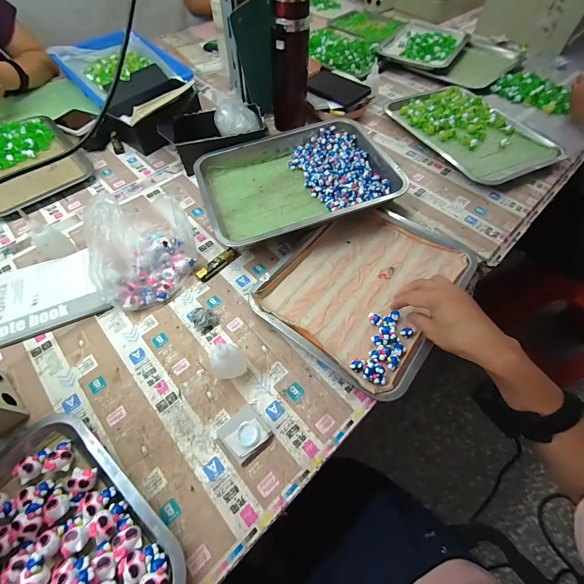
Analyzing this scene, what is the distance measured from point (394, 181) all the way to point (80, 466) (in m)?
0.623

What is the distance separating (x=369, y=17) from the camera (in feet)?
3.224

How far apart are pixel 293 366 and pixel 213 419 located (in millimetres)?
123

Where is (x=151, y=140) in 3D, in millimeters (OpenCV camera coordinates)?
(-303, -328, 631)

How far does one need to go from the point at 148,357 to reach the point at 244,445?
0.184 metres

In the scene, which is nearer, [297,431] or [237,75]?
[297,431]

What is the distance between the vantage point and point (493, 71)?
0.828 metres

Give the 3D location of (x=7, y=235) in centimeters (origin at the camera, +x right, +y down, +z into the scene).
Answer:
(-51.8, -10.3, 53.4)

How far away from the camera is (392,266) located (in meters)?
0.495

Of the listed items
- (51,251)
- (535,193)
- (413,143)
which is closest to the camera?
(51,251)

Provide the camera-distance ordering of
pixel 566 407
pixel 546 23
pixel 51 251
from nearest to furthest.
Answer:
pixel 566 407 < pixel 51 251 < pixel 546 23

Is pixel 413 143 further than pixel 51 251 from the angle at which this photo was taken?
Yes

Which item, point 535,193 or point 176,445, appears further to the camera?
point 535,193

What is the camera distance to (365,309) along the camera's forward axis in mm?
456

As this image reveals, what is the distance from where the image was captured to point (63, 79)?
81.9cm

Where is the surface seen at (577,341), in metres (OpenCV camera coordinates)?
(1.006, 0.173, 1.032)

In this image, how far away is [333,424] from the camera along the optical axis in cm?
37.1

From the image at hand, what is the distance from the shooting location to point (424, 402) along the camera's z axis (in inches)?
39.68

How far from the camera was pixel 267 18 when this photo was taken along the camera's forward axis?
535mm

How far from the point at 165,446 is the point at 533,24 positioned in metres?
1.321

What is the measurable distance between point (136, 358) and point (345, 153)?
0.519m

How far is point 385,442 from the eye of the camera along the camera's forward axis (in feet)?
3.053

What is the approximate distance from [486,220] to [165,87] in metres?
0.750
